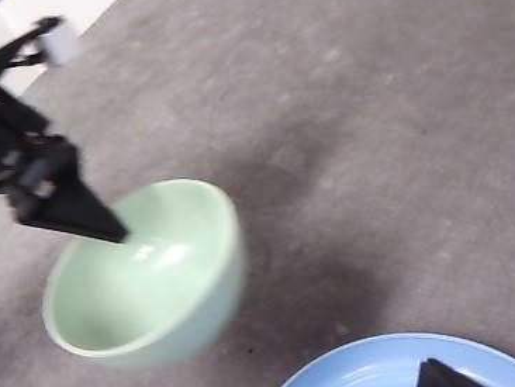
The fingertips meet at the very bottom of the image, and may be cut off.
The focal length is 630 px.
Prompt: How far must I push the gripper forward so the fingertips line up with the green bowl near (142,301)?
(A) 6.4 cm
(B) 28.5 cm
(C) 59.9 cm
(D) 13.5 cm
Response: B

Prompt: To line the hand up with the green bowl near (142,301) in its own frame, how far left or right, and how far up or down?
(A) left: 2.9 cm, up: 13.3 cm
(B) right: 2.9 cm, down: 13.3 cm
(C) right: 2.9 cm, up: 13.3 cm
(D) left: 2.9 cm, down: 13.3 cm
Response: D

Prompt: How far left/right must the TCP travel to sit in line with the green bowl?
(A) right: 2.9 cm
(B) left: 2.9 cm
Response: B

